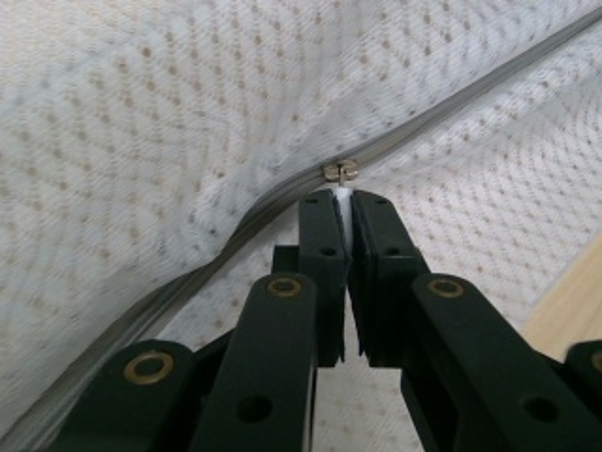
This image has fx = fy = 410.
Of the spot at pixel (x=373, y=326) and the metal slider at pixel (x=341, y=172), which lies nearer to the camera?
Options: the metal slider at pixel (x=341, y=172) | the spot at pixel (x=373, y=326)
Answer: the spot at pixel (x=373, y=326)
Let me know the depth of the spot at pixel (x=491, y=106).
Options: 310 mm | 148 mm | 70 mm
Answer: 148 mm
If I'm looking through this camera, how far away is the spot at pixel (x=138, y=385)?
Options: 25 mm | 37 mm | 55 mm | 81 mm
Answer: 55 mm
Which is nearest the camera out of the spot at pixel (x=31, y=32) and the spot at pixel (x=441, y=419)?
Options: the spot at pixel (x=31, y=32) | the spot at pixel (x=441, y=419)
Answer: the spot at pixel (x=441, y=419)
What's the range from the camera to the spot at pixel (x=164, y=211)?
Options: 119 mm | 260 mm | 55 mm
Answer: 119 mm
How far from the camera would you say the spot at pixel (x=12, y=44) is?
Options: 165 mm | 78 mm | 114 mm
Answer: 114 mm
